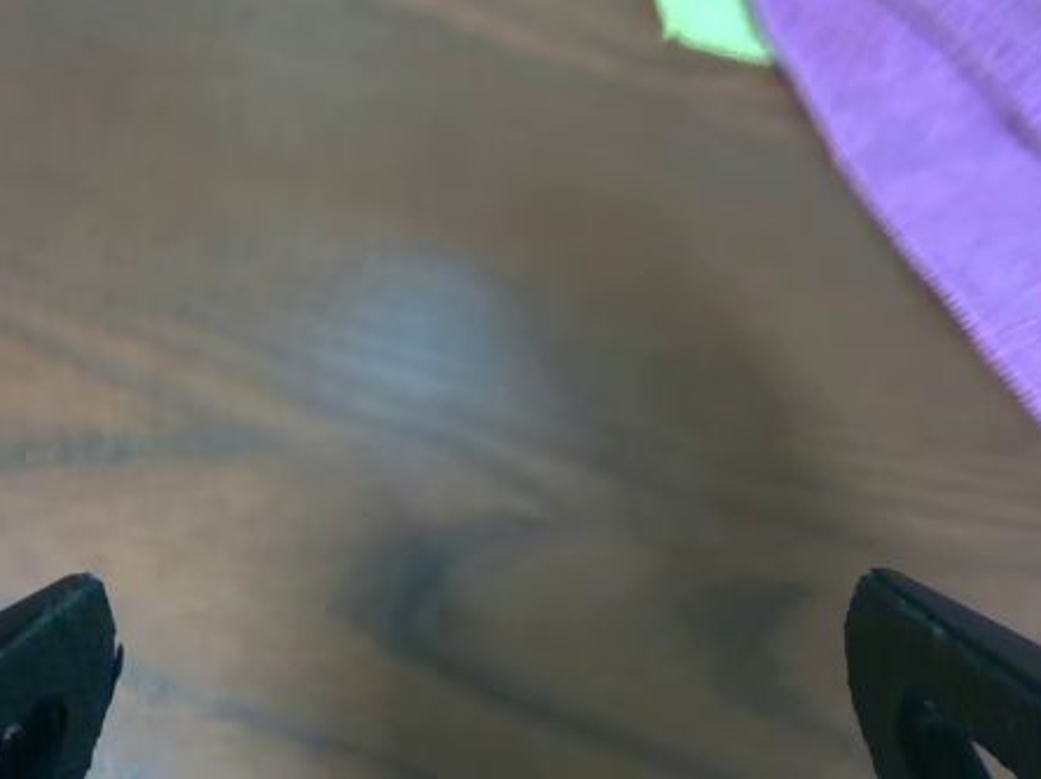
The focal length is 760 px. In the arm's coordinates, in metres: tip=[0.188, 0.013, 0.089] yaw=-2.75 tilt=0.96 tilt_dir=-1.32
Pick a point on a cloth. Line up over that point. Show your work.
Cloth: at (1018, 127)
Where the gripper would land: (386, 706)
Offset right in the image ~ 0.251 m
Offset up in the image ~ 0.225 m
Image right, in the arm's axes = (cos(yaw), sin(yaw)) = (cos(-2.75), sin(-2.75)) = (-0.924, -0.382)
Image up, in the arm's axes = (-sin(yaw), cos(yaw)) = (0.382, -0.924)
Move = offset right * image right + offset up * image up = 0.251 * (-0.924, -0.382) + 0.225 * (0.382, -0.924) = (-0.146, -0.304) m
Target = tip + move = (0.188, 0.013) + (-0.146, -0.304) = (0.042, -0.291) m
Length of the move = sqrt((-0.146)**2 + (-0.304)**2) = 0.337 m
Lined up already (within 0.02 m)? 0.337 >= 0.02, so no
